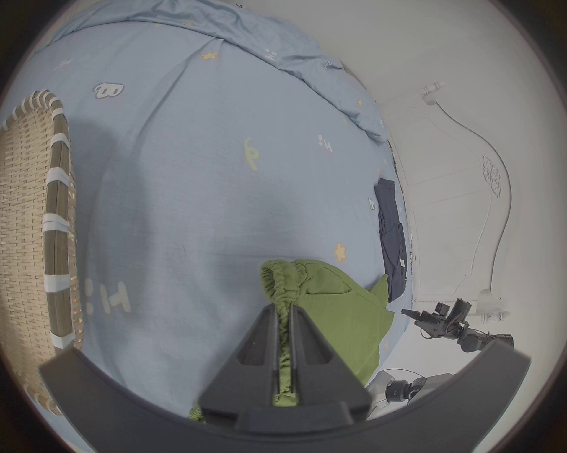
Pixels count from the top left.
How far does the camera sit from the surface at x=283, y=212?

~21.1cm.

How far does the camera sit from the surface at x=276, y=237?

~19.7cm.

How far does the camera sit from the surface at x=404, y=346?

~49.1cm.

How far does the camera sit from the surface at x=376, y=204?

~44.4cm.

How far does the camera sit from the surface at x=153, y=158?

~12.1cm.

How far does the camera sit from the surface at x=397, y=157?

~80.3cm.

